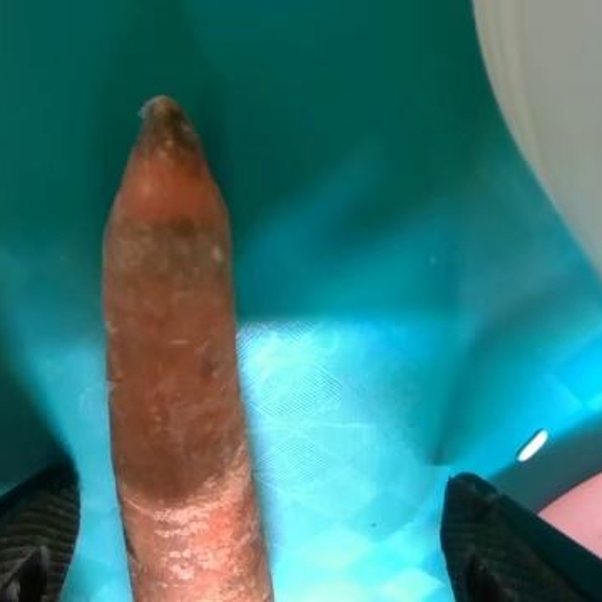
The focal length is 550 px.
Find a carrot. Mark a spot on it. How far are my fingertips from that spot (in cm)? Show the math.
Where the fingertips would meet: at (256, 494), depth ≈ 9.5 cm
Carrot: at (181, 452), depth ≈ 7.1 cm
Forward = object depth - fingertip depth = 7.1 - 9.5 = -2.4 cm
Right of the fingertips ≈ -1.0 cm
Down from the fingertips ≈ -1.4 cm
Total distance = √(forward² + right² + down²) = √((-2.4)² + (-1.0)² + (-1.4)²) = 3.0 cm
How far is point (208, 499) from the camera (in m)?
0.075
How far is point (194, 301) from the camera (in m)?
0.064
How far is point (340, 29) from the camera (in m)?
0.062
